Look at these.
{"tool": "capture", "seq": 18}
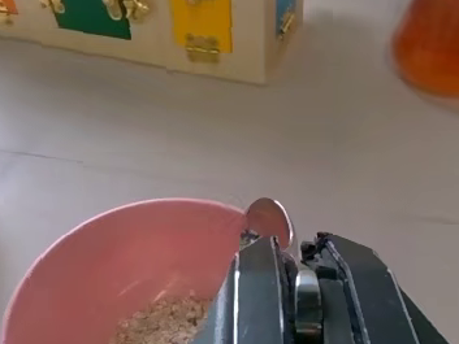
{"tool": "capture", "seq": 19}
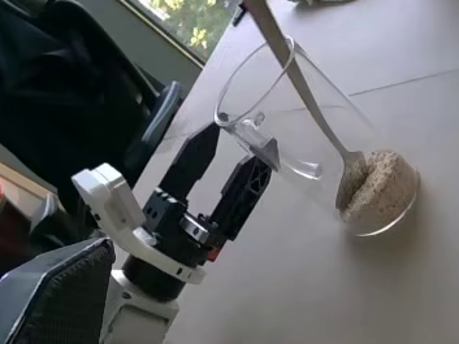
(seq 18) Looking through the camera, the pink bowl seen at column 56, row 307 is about 23 cm away.
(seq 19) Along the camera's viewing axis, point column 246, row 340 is 37 cm out.
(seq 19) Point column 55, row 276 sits 8 cm from the camera.
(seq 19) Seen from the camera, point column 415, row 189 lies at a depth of 32 cm.
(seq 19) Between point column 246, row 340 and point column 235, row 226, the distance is 9 cm.
